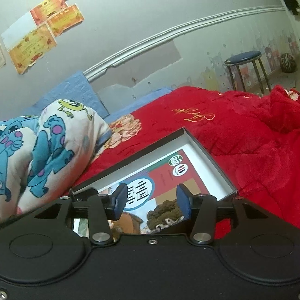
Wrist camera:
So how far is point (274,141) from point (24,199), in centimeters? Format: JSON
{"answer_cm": 68.9}
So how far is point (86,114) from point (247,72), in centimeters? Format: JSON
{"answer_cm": 155.2}
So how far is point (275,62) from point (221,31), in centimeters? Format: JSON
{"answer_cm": 89.0}
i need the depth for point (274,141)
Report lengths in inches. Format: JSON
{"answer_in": 9.4}
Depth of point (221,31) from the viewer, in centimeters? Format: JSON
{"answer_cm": 120.3}
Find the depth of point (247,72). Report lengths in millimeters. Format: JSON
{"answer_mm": 1379}
